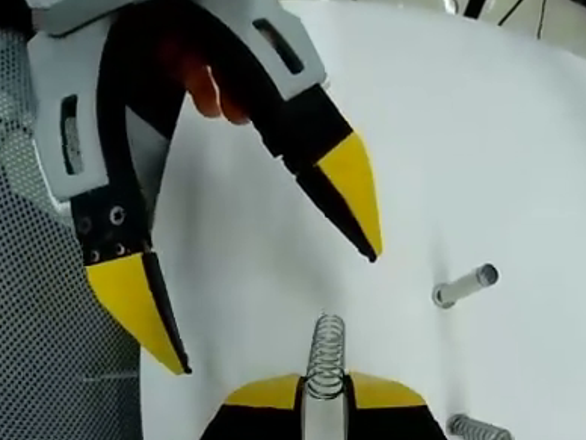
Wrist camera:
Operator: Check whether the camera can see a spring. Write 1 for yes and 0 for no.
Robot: 1
